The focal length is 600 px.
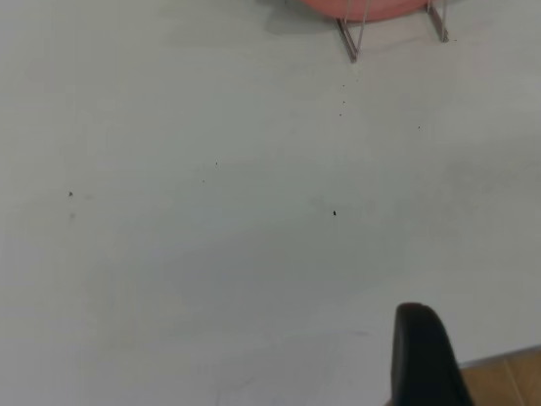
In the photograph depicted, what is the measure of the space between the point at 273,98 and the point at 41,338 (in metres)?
0.27

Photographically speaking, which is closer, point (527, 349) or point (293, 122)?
point (527, 349)

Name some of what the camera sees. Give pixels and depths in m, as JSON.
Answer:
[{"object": "wooden floor", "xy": [539, 388], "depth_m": 0.407}, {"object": "rack", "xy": [347, 40], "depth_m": 0.548}]

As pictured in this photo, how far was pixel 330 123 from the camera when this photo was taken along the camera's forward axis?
1.672 ft

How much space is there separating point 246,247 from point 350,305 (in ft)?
0.30

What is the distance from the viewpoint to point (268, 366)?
1.386ft

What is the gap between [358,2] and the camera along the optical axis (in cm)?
54.2

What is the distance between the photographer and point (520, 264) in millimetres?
439

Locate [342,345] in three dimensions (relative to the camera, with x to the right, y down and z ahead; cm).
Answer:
(5.1, 10.2, 42.4)

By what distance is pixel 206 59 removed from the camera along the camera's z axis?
552 mm

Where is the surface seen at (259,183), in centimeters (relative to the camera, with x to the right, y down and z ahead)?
(-0.9, -1.6, 48.9)

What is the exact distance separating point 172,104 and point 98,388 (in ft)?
0.80

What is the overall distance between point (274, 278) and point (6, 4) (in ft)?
1.29

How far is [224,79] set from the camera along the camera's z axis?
21.27 inches

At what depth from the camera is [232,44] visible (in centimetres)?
55.8

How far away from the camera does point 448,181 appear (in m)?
0.47
